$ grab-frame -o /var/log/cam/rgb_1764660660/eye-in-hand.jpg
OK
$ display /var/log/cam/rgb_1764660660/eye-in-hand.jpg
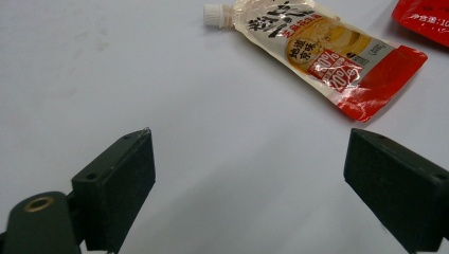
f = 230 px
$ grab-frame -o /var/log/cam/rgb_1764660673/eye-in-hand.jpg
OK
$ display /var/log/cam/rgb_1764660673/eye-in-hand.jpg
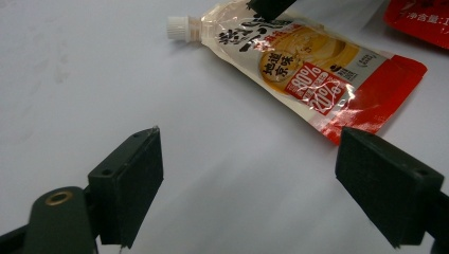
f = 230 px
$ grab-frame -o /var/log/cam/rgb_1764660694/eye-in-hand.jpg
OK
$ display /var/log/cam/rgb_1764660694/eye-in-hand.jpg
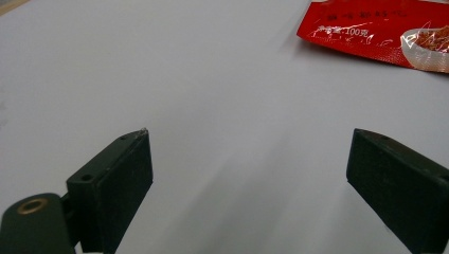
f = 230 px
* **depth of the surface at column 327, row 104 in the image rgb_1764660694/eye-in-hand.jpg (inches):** 6.4
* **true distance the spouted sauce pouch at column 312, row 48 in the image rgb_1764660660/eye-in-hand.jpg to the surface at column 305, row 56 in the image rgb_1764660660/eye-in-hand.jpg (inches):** 0.3
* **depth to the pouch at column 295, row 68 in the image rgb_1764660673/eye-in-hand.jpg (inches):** 5.7
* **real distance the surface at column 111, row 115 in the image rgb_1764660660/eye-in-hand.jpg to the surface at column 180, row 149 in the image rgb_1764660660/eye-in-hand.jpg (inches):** 2.4
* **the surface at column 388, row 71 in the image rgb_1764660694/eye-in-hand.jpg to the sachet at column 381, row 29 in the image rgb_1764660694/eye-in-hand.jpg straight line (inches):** 1.3
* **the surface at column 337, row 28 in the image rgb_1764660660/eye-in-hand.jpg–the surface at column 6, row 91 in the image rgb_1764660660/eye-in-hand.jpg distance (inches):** 10.7
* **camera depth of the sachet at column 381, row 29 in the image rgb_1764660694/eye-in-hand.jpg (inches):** 6.8
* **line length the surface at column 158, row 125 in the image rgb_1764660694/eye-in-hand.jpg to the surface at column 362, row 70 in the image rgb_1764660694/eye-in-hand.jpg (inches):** 6.3
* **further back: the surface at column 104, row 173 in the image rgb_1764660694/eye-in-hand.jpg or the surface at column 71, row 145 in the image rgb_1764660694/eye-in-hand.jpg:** surface at column 71, row 145 in the image rgb_1764660694/eye-in-hand.jpg
